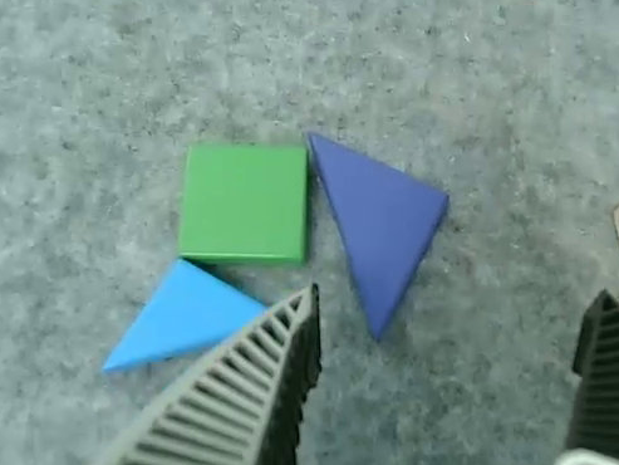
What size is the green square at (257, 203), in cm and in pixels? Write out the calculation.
Real size ≈ 3.4 cm
Edge pixels: (182, 202), (305, 204)
Size in the image = √((305 − 182)² + (204 − 202)²) = 123 px
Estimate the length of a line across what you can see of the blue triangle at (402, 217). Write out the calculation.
Real size ≈ 3.3 cm
Edge pixels: (342, 237), (447, 203)
Size in the image = √((447 − 342)² + (237 − 203)²) = 110 px
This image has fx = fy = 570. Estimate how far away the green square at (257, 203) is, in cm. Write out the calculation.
Depth = focal length × real size ÷ size in the image = 570 × 3.4 ÷ 123 = 15.8 cm
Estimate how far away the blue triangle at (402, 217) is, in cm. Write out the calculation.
Depth = focal length × real size ÷ size in the image = 570 × 3.3 ÷ 110 = 17.1 cm
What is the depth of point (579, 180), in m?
0.189
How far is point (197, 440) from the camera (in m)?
0.085
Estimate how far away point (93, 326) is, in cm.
15.2
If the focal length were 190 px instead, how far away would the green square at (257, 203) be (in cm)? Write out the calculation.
Depth = focal length × real size ÷ size in the image = 190 × 3.4 ÷ 123 = 5.3 cm
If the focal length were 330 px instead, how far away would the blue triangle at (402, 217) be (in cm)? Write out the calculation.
Depth = focal length × real size ÷ size in the image = 330 × 3.3 ÷ 110 = 9.9 cm
